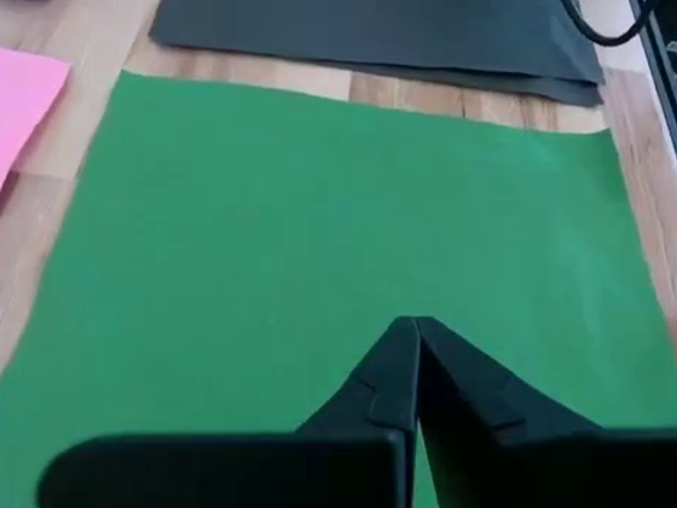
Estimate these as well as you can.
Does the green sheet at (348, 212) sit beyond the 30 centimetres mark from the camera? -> no
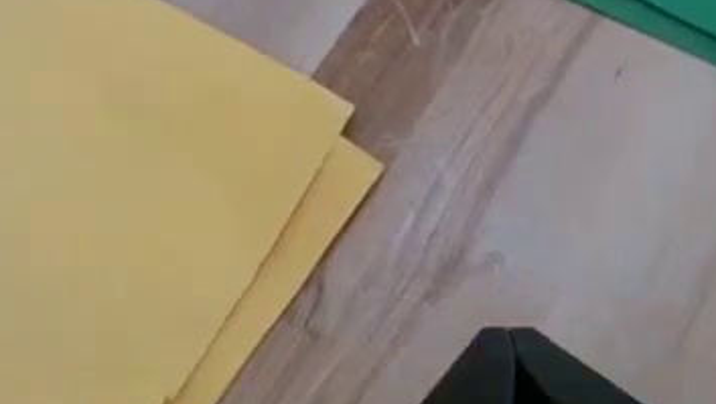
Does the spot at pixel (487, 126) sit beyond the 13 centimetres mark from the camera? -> yes
